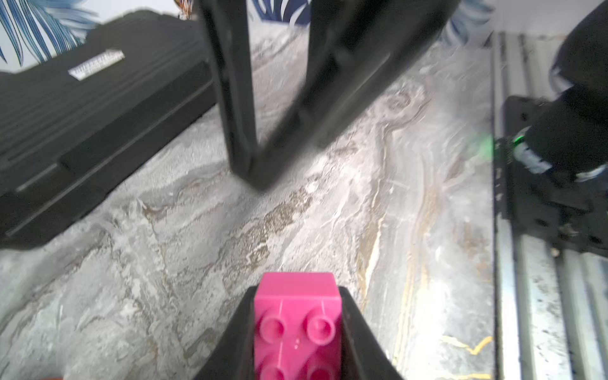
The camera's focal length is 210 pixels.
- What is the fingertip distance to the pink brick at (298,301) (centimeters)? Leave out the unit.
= 2.8
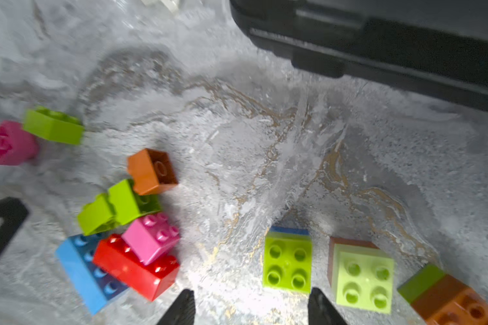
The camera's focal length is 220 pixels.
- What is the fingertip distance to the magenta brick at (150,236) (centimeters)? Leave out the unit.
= 11.0
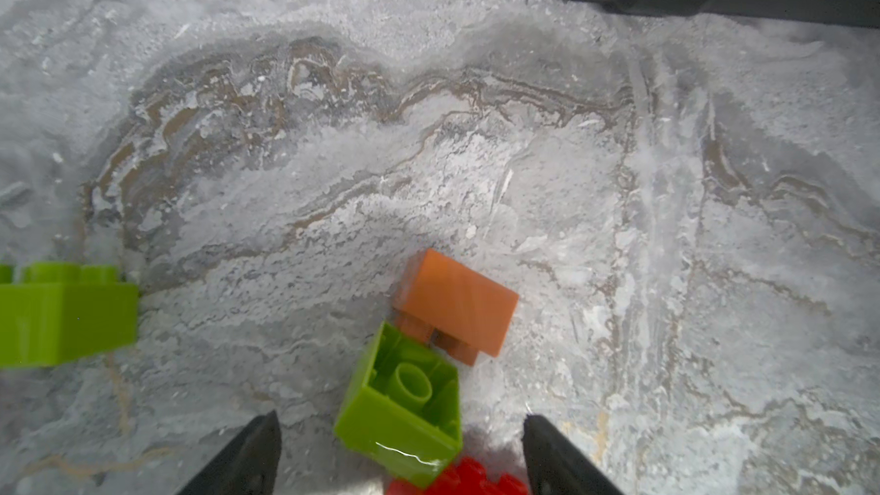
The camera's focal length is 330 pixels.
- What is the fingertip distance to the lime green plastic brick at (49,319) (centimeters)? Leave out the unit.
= 9.7
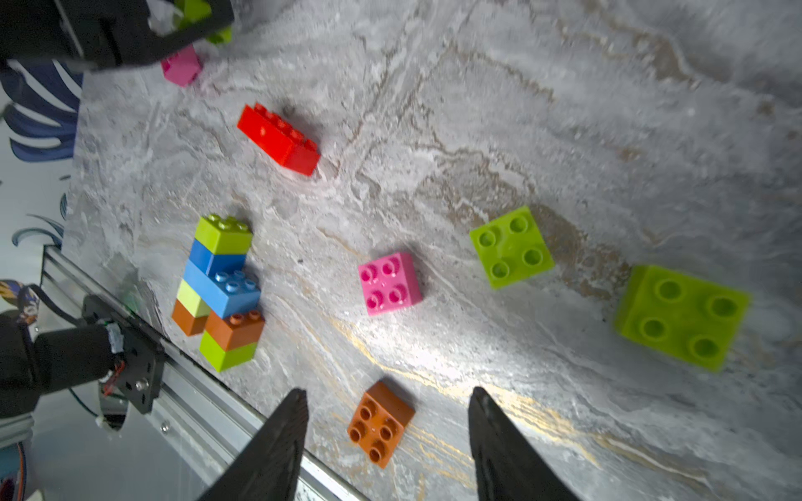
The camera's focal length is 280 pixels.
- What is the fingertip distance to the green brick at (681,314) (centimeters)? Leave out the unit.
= 12.4
